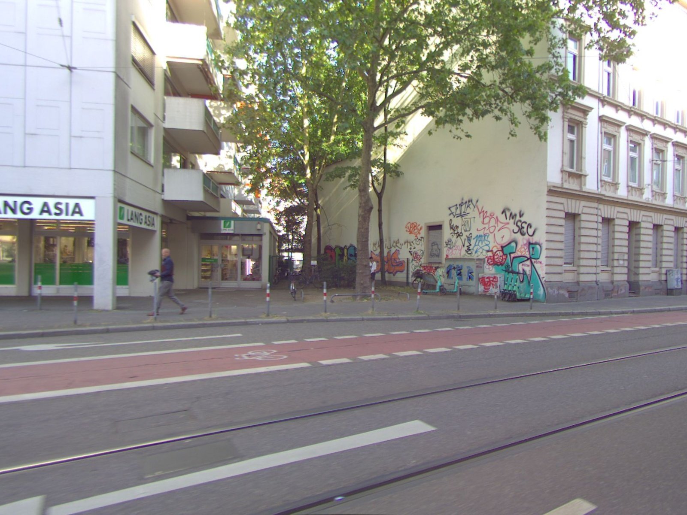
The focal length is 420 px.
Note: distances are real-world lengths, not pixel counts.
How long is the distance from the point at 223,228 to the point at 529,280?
14003mm

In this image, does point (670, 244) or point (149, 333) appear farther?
point (670, 244)

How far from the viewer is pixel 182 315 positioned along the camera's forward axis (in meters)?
11.2

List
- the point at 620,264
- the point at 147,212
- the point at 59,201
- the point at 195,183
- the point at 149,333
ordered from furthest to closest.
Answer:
the point at 620,264
the point at 195,183
the point at 147,212
the point at 59,201
the point at 149,333

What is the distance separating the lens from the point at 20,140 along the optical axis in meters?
12.1

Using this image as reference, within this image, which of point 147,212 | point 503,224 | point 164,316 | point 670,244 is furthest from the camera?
point 670,244

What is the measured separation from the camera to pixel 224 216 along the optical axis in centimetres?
2103

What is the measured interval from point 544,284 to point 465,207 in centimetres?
520

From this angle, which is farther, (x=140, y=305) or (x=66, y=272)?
(x=66, y=272)

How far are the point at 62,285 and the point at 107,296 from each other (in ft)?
18.1

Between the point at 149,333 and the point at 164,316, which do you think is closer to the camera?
the point at 149,333

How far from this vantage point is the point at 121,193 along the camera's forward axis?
13.1m

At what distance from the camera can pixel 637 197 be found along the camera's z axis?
66.7 feet

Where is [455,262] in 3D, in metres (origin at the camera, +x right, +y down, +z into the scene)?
(5.25, 0.22, 19.79)

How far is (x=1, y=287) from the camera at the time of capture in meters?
15.9

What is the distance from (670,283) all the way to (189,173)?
23743mm

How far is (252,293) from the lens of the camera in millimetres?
17637

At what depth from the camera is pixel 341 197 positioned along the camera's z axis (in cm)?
2909

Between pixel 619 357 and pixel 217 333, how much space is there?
24.9 ft

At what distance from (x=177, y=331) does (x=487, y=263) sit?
1394 centimetres

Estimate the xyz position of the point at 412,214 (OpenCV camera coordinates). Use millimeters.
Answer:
(3826, -2263, 23431)

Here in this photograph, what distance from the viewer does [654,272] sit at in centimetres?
2172

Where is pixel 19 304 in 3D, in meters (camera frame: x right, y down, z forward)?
(-9.57, 1.33, 12.55)
